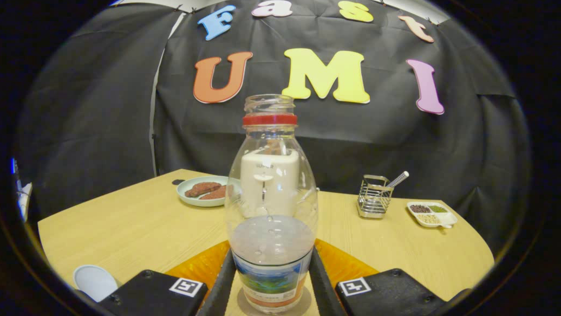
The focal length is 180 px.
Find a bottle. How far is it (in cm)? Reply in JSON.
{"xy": [272, 189], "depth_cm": 9.6}
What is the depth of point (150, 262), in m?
0.207
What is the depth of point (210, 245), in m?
0.278
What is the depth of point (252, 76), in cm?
66.3
